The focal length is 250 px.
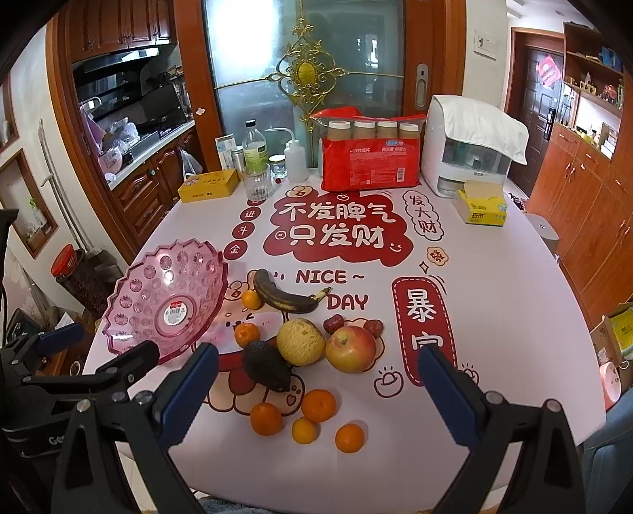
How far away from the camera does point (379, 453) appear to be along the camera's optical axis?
0.24m

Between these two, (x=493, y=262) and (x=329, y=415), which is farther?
(x=493, y=262)

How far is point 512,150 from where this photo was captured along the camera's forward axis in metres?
0.47

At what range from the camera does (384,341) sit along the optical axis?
0.36m

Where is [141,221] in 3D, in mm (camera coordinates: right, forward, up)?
(-1131, 1300, 251)

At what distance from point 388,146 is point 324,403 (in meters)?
0.60

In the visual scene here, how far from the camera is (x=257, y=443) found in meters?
0.26

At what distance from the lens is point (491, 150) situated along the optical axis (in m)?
0.51

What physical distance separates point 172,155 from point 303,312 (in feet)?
6.05

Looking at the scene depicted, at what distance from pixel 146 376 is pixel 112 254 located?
127.0 centimetres

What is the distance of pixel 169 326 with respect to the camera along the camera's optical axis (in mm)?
389

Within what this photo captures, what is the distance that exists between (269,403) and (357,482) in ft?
0.53

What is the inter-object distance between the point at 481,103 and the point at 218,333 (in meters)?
0.83

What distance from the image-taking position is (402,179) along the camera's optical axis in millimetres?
659

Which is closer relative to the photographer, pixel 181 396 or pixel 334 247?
pixel 181 396

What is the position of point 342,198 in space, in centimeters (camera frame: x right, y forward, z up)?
(7.0, 64.9, 15.8)

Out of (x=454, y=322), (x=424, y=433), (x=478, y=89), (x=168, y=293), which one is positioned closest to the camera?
(x=424, y=433)

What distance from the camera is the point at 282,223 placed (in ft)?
1.91

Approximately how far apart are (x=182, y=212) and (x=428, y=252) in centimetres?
68.4

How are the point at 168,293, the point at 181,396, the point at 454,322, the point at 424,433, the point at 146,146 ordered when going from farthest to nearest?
the point at 146,146, the point at 168,293, the point at 454,322, the point at 424,433, the point at 181,396

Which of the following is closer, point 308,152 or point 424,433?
point 424,433

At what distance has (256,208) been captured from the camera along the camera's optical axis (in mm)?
637

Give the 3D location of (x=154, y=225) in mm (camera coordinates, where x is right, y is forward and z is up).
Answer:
(-1114, 1431, 233)
